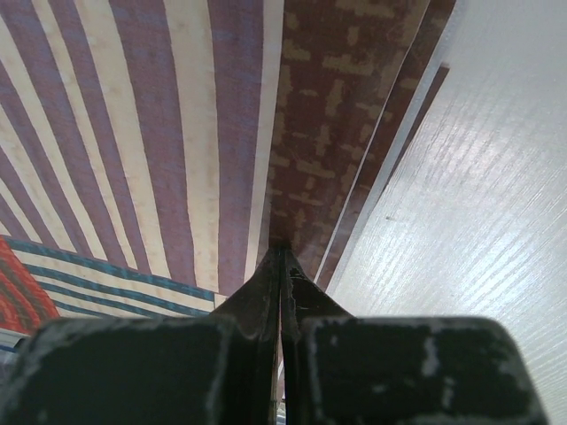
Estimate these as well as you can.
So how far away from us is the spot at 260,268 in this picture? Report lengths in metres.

0.117 m or so.

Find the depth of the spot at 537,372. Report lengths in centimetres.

It's about 18.0 cm away.

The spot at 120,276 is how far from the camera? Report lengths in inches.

Close to 7.5 in.

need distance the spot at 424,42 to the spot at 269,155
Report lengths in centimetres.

About 5.3 cm apart.

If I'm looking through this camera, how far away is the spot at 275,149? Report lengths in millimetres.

Looks like 108 mm.

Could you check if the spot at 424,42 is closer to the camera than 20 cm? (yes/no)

yes

